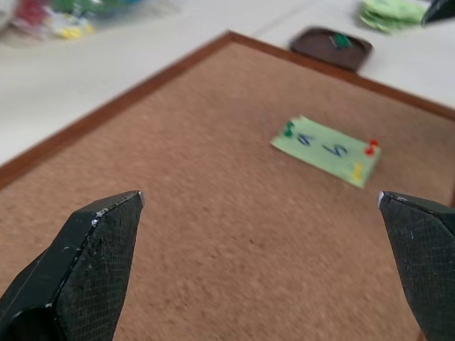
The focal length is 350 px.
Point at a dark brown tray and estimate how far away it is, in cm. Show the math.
Position in the image: (308, 49)
Endpoints: (297, 35), (366, 58)
Span in pixels = √((366 - 297)² + (58 - 35)²) = 73 px
True span ≈ 8.5 cm
Distance = focal length · true span / span in pixels = 350 · 8.5 / 73 = 40.8 cm
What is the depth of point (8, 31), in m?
0.41
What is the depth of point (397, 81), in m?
0.37
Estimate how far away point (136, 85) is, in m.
0.33
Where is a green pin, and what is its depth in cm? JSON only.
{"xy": [343, 41], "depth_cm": 40.5}
